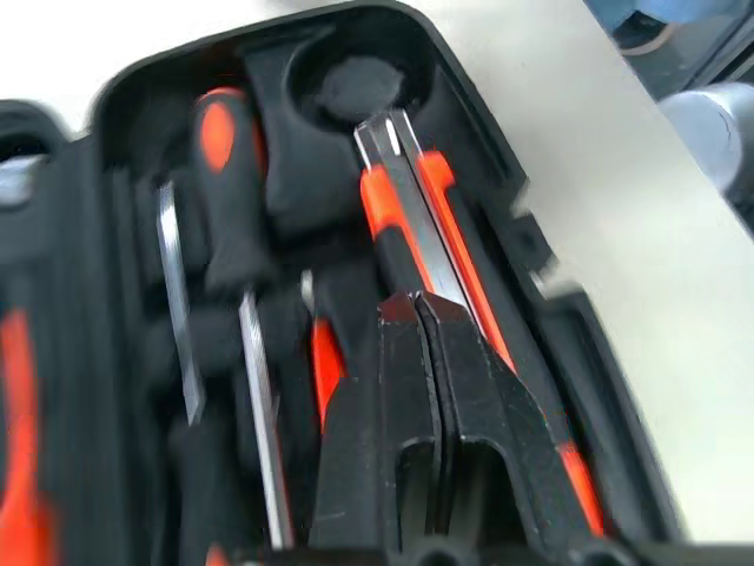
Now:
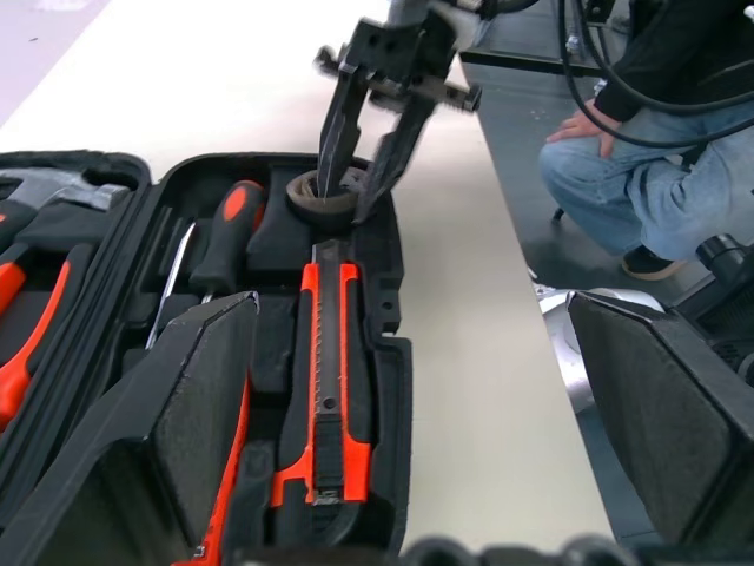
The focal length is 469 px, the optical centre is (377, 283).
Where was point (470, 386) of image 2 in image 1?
[651, 309]
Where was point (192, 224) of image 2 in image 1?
[167, 188]
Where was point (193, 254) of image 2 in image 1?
[188, 235]
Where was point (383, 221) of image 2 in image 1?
[451, 95]
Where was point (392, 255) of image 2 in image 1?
[492, 149]
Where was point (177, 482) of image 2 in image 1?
on the gripper
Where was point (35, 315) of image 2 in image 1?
[6, 409]
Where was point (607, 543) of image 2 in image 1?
on the gripper
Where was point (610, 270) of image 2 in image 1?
hidden
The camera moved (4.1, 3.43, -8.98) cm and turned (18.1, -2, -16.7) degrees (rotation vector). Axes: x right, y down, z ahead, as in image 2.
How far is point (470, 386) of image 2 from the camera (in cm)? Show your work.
In image 1: (651, 309)
Lens distortion: small
With the camera's turn undone = (651, 309) rotated by (-18.1, 2, 16.7) degrees = (658, 560)
Disparity in x = 658 - 470 = 188 px
Pixels from centre = 658 - 377 = 281 px
Depth = (focal length * move right - pixels from centre * move ahead) / disparity = (469 * 4.1 - 281 * (-8.98)) / 188 = (1922.9 - (-2523.38)) / 188 = 4446.28 / 188 = 23.7 cm
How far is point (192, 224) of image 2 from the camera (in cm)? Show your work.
In image 1: (167, 188)
Lens distortion: small
With the camera's turn undone = (167, 188) rotated by (-18.1, 2, 16.7) degrees = (206, 284)
Disparity in y = 284 - 224 = 60 px
Pixels from centre = 284 - 283 = 1 px
Depth = (focal length * move down - pixels from centre * move ahead) / disparity = (469 * 3.43 - 1 * (-8.98)) / 60 = (1608.67 - (-8.98)) / 60 = 1617.65 / 60 = 27.0 cm
